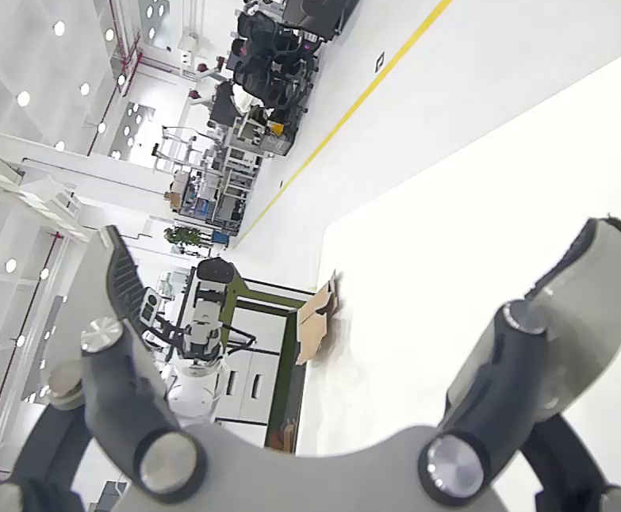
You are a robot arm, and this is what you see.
Compared with the point at (436, 62), the point at (185, 186) is farther from the lens by 11.2 ft.
The real-world distance between the point at (185, 186) and the point at (512, 2) is approximately 15.2 ft.
Measured from the camera, the point at (521, 458) is 1.0 ft away.
Relative to the camera, the point at (526, 21) sits at a depth of 4.0 ft.
The real-world distance between the point at (521, 458) and the point at (436, 62) is approximately 6.3 ft.
The camera is separated from the point at (512, 2) by 4.3 ft.
